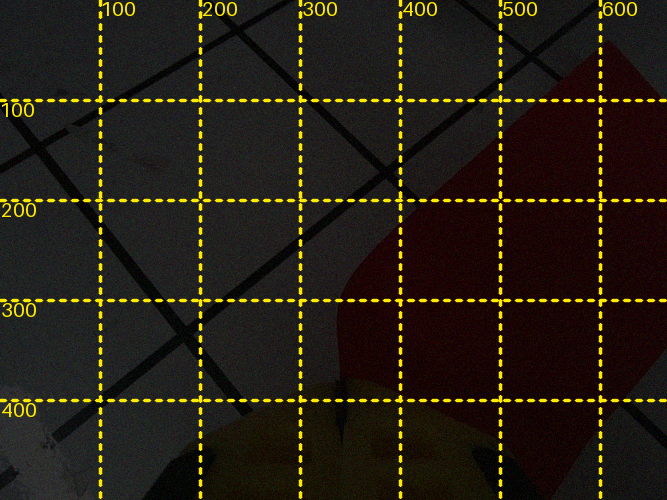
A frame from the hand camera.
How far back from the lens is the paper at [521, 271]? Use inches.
5.8

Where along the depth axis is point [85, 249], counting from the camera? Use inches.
5.9

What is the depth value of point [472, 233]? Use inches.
5.9

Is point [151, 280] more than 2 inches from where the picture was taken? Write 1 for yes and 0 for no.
1

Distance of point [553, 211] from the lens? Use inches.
6.1

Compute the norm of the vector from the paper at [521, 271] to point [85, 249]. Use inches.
6.3

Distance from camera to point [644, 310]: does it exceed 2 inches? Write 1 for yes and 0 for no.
1

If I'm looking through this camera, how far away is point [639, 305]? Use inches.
5.8

